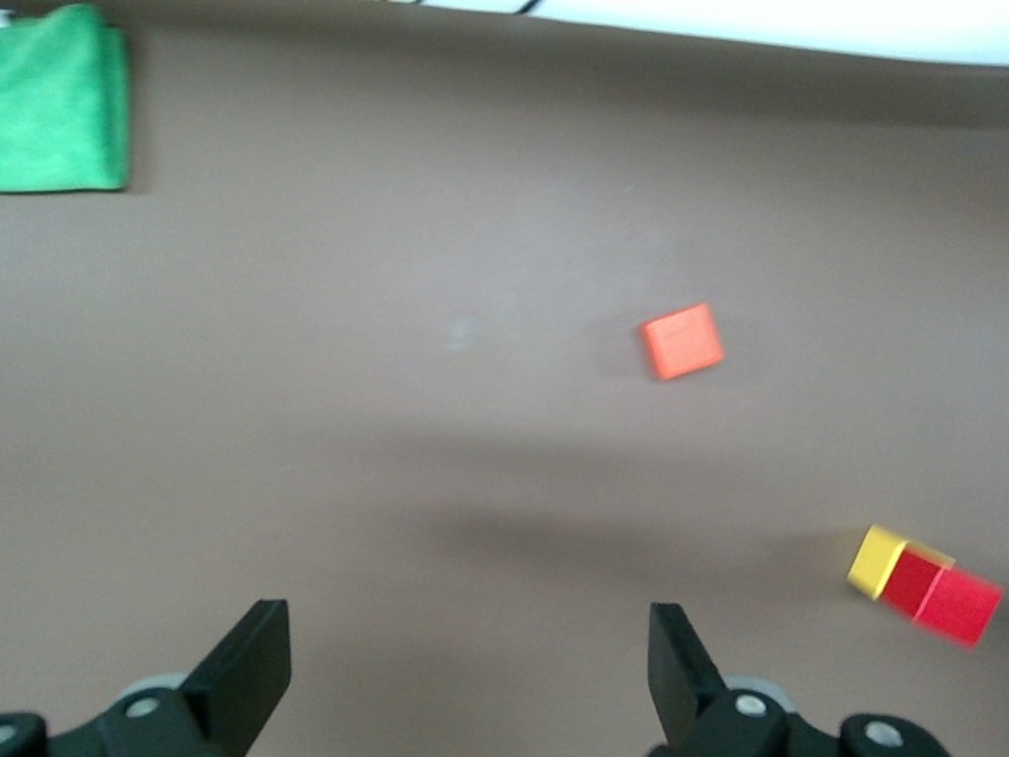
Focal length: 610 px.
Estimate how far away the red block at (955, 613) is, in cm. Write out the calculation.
Physical size ≈ 4.8 cm
Edge pixels: (945, 634), (974, 576)
Size in the image = √((974 - 945)² + (634 - 576)²) = 65 px
Distance from the camera = focal length · physical size / size in the image = 610 · 4.8 / 65 = 45.0 cm
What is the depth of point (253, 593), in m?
0.567
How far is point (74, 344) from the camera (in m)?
0.562
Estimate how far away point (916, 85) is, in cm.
50.8
